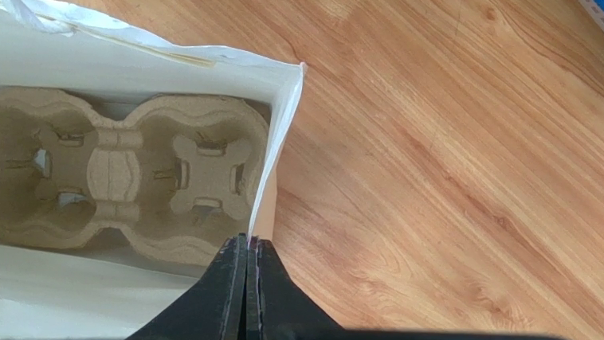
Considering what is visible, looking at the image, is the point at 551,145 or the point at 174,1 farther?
the point at 551,145

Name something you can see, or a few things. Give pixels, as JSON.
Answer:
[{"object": "pulp cup carrier", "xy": [114, 177]}]

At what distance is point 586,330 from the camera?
0.432 meters

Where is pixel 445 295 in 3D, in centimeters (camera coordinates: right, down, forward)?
(11.2, 10.0, 41.8)

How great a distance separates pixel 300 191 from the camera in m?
0.402

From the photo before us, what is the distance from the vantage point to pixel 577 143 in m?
0.425

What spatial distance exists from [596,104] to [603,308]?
6.40 inches

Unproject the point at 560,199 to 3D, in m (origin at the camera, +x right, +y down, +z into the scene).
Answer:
(0.201, 0.024, 0.425)

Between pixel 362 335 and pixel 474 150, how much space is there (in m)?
0.403

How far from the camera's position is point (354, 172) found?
0.406 metres

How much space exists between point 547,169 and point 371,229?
0.146 metres

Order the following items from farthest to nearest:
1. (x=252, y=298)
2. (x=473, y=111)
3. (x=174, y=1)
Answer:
1. (x=473, y=111)
2. (x=174, y=1)
3. (x=252, y=298)

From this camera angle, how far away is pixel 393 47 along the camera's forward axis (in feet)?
1.332

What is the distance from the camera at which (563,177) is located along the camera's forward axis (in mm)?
425

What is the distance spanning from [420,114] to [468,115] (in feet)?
0.124

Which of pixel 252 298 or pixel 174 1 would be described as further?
pixel 174 1

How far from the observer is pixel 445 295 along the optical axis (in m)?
0.418

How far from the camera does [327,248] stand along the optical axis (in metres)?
0.406
